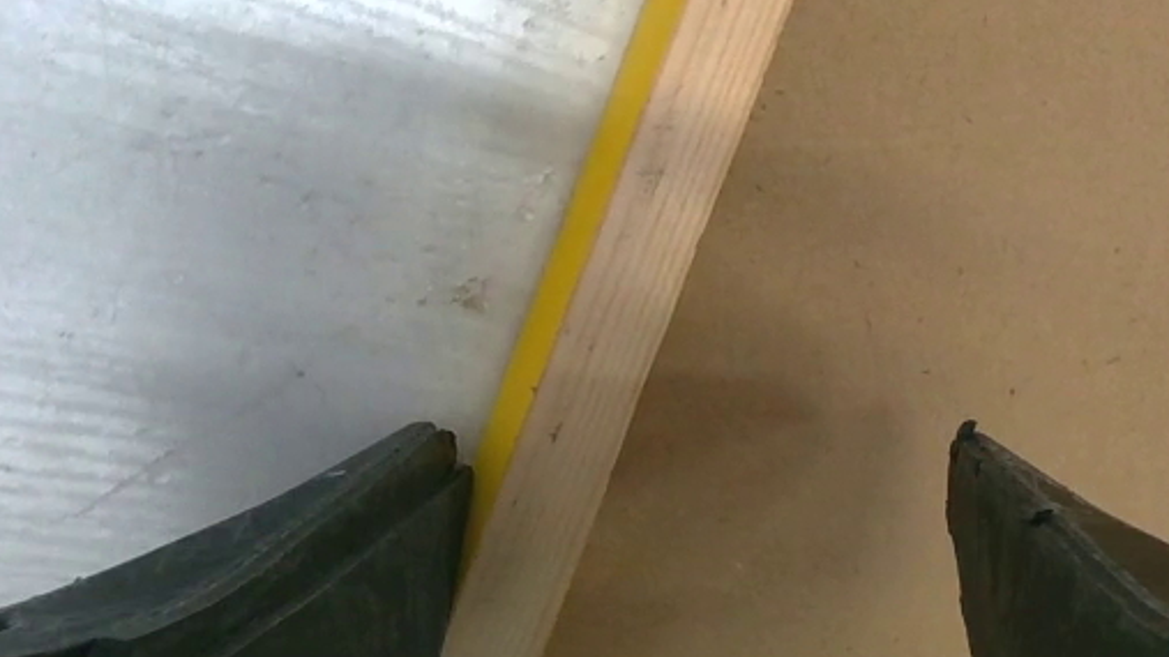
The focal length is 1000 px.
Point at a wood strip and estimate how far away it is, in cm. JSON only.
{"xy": [697, 104], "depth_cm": 14.8}
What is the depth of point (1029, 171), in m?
0.177
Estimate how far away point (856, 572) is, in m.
0.182
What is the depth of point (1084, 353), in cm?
19.0
